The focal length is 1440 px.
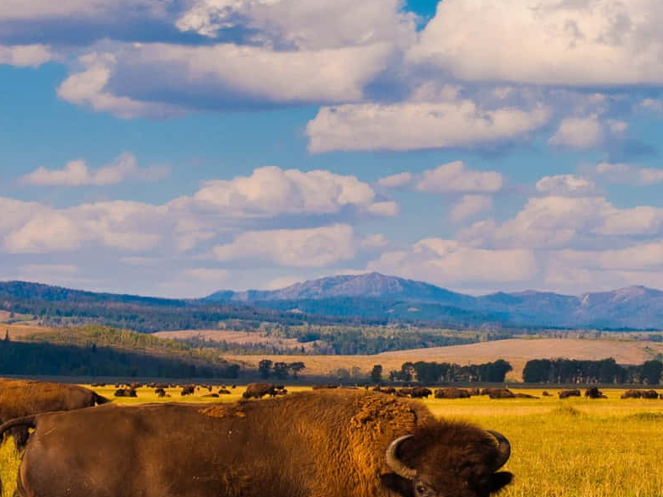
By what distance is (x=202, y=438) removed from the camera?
12.5 m

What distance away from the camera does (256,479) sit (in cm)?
1246

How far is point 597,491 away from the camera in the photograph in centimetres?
2634

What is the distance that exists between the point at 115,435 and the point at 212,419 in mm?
826

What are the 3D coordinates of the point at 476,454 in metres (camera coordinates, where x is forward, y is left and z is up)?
(12.10, -1.22, -1.74)

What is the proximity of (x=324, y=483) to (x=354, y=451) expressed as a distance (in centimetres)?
37

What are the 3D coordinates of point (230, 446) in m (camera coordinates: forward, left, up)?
(12.52, 0.85, -1.70)

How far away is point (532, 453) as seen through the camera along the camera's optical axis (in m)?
37.6

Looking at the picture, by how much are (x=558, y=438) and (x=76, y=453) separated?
34.8m

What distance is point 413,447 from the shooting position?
12.2 meters

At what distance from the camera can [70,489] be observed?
12.4 metres

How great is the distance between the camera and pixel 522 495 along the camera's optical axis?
25.8 m

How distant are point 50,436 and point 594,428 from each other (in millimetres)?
42890

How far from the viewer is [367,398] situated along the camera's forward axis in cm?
1300

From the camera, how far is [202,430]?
41.2ft

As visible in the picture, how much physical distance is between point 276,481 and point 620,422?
4935 cm

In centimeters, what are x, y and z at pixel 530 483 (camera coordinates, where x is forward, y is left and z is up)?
(2834, -395, -467)
